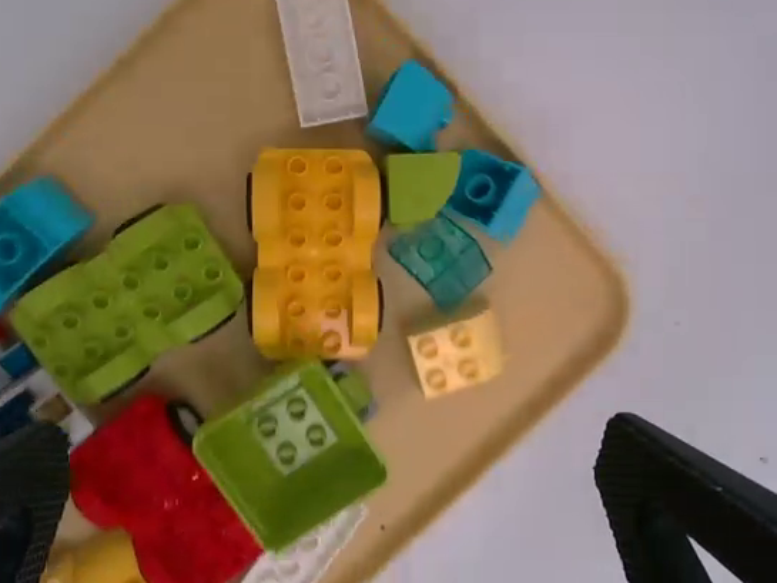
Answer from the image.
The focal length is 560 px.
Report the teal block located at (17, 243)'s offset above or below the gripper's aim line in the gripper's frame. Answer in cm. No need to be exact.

3 cm down

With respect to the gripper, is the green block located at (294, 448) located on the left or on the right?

Left

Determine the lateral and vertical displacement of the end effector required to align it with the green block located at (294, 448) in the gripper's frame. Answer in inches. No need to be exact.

1 in to the left, 5 in down

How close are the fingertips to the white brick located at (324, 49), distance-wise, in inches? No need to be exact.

~8 in

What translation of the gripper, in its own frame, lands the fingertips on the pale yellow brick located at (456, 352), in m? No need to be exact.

0.06 m to the right, 0.09 m down, 0.15 m forward

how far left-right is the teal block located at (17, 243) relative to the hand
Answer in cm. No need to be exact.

14 cm to the left

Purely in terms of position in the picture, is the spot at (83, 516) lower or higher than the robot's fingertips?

Lower

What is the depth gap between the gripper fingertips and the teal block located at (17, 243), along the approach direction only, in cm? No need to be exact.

~15 cm

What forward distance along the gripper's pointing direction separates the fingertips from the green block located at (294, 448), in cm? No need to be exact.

~12 cm

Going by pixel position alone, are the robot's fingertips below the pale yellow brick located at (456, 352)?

Yes

